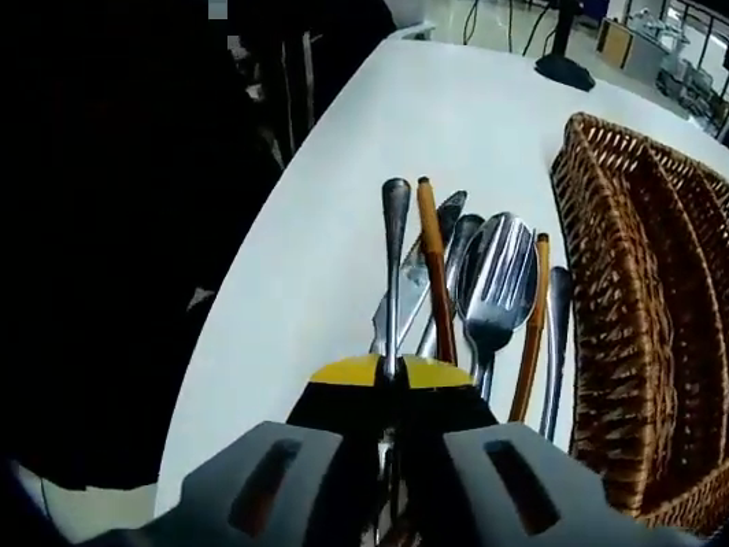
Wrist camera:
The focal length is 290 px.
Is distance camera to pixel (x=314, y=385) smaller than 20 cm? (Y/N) Y.
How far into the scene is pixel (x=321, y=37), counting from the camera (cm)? The depth is 35.4 cm.
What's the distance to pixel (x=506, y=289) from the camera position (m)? It's about 0.134 m away.
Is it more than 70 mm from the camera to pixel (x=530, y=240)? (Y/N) Y.
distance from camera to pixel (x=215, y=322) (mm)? Approximately 141 mm.
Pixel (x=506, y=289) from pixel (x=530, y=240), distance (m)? Close to 0.032 m.
